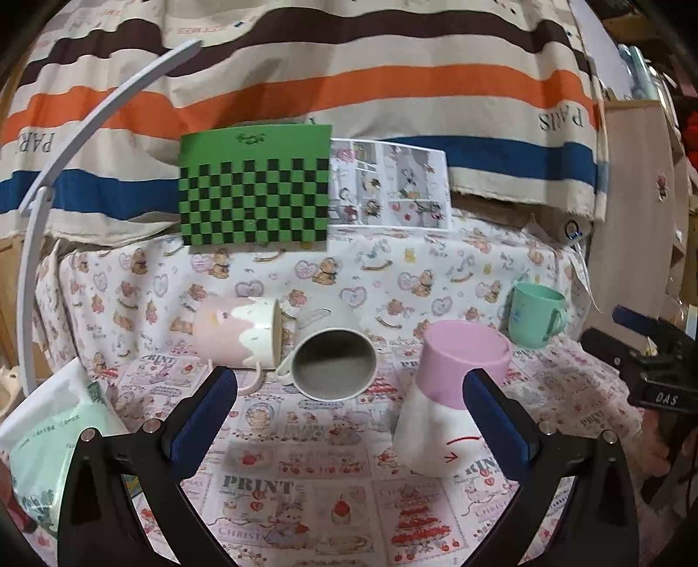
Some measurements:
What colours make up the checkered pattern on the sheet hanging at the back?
Green and black
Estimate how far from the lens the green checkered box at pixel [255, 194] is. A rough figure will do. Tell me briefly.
About 264 mm.
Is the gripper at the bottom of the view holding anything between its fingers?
No, nothing
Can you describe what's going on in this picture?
Two dark gripper fingers reach toward several mugs and cups on a surface covered with a cartoon-print cloth, with a striped fabric hanging behind and another gripper at the right.
